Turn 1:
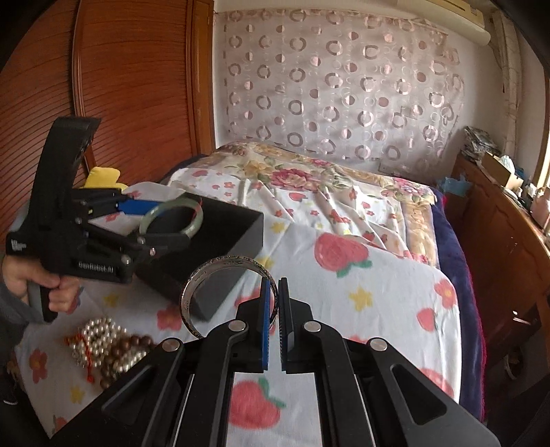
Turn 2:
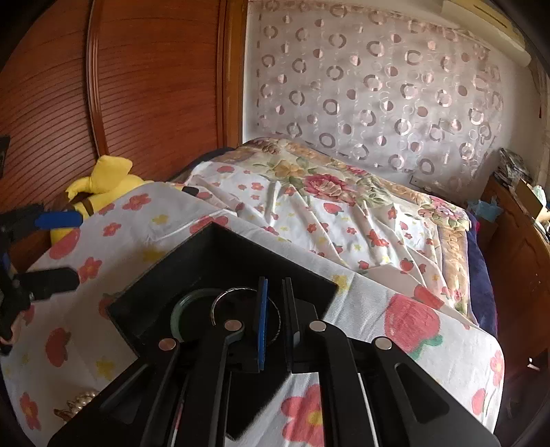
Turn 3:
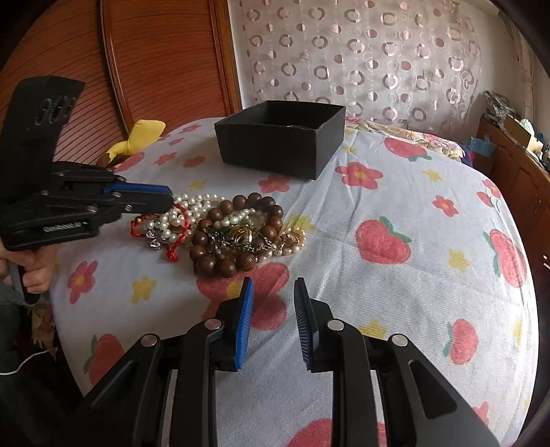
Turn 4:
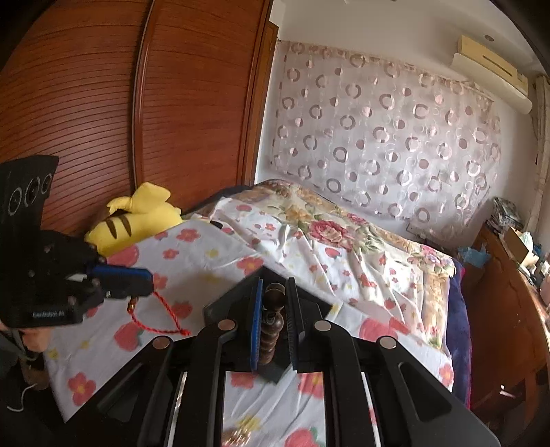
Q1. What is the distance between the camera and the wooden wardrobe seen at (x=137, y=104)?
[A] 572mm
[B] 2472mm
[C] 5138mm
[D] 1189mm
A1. A

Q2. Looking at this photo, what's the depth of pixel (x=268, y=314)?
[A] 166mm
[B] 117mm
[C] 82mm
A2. B

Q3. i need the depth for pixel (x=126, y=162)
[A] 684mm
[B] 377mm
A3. A

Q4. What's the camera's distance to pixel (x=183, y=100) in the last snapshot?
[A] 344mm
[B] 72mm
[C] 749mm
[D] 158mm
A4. C

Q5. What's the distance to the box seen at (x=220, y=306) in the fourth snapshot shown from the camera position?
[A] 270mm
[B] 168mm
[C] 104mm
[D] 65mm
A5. A

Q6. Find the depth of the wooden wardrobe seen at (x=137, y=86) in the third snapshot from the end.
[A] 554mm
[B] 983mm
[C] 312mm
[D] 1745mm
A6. A

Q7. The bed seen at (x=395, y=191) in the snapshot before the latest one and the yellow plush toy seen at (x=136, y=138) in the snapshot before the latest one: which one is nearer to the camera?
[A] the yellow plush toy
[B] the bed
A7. B

